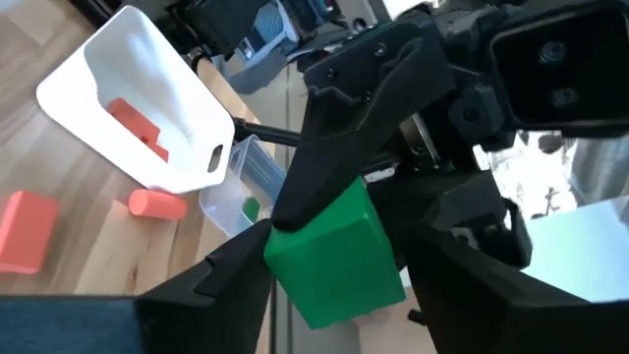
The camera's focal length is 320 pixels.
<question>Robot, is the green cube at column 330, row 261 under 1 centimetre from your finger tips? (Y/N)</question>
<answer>N</answer>
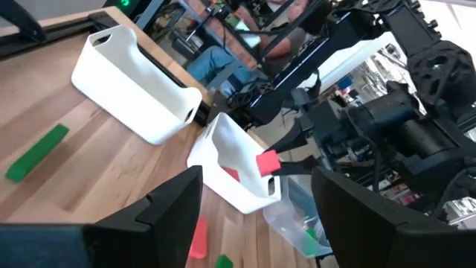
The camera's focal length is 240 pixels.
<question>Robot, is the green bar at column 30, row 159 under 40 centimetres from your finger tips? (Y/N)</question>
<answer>Y</answer>
